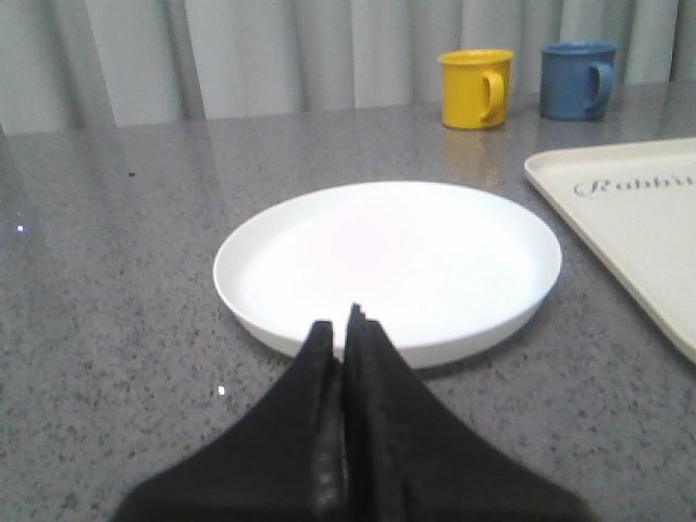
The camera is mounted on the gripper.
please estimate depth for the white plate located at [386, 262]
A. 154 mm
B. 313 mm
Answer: B
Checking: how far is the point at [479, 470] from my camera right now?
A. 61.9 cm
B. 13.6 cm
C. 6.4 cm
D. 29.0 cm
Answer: C
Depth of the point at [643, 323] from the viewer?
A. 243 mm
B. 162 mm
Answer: A
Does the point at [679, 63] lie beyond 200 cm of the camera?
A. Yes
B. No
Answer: B
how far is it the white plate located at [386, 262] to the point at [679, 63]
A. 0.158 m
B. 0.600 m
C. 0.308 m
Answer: B
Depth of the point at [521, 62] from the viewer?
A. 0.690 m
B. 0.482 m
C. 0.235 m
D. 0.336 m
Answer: A
